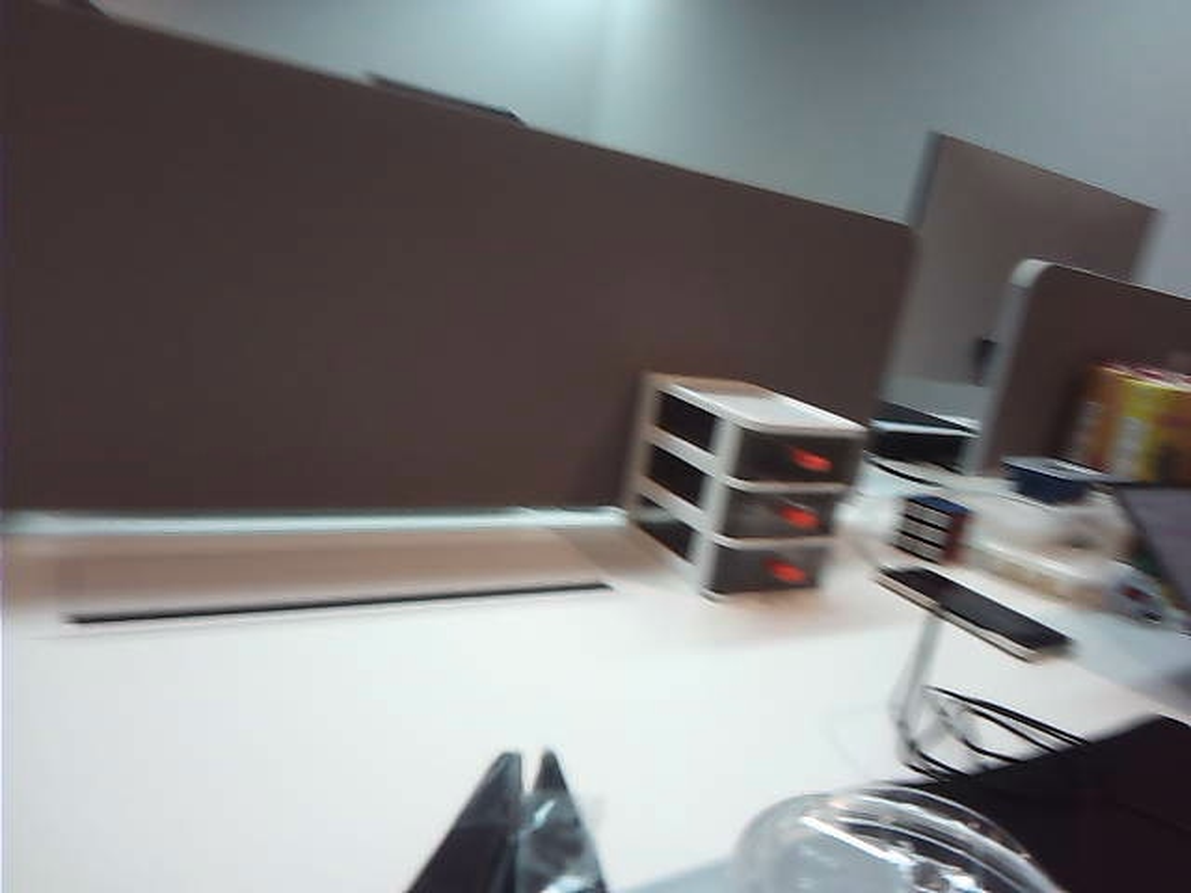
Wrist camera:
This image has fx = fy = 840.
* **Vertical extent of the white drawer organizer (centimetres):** 15.5
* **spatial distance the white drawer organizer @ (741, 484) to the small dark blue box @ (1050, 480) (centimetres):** 46.1
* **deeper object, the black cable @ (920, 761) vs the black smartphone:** black smartphone
